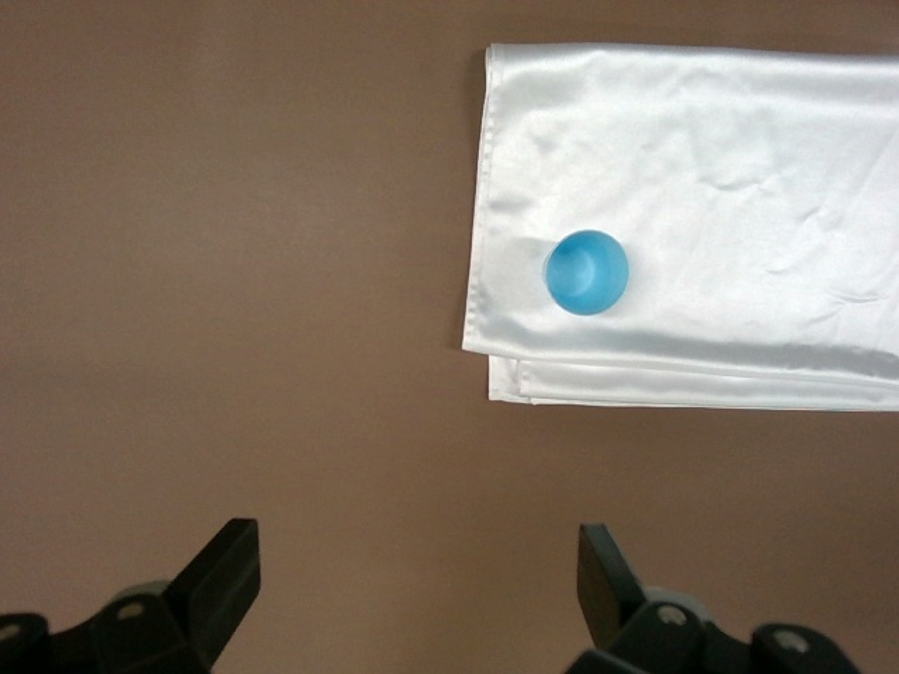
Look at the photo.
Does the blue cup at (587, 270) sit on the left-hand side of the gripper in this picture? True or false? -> False.
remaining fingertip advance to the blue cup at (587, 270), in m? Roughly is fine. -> 0.34 m.
